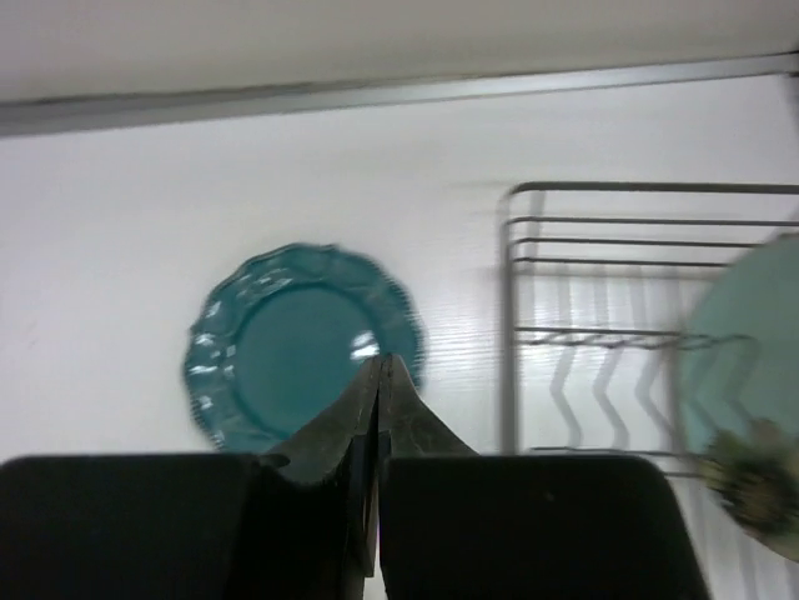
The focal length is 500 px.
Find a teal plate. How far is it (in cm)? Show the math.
Location: (284, 331)
Edges: (187, 385), (406, 292)
Size in the image = sqrt((406 - 187)^2 + (385 - 292)^2) = 238 px
True size: about 20.0 cm
Distance from the camera = focal length * true size / size in the image = 500 * 20.0 / 238 = 42.0 cm
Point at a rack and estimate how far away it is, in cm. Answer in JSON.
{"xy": [608, 263], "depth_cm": 43.7}
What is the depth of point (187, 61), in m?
0.494
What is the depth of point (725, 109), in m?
0.479
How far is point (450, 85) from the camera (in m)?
0.510
